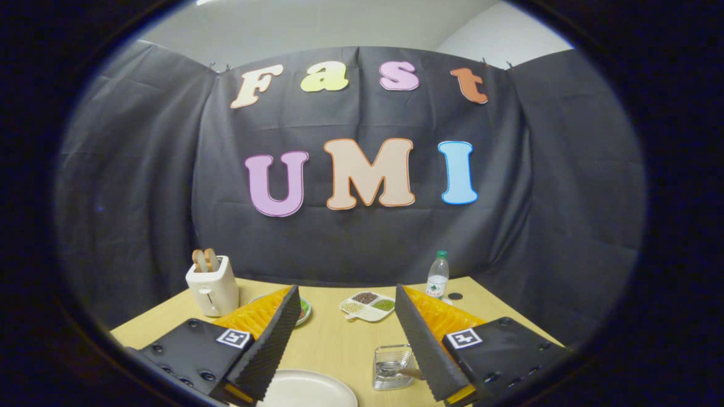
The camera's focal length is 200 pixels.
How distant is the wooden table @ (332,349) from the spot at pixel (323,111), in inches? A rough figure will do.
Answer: 35 inches.
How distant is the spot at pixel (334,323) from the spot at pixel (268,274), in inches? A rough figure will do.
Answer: 18 inches.
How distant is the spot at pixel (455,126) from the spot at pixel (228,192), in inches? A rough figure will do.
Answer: 40 inches.
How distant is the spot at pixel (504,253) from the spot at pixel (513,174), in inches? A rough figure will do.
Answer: 16 inches.
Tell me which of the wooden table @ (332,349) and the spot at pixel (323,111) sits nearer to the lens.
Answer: The wooden table @ (332,349).
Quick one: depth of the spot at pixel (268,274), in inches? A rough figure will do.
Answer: 30 inches.
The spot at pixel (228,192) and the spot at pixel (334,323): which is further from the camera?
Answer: The spot at pixel (228,192).
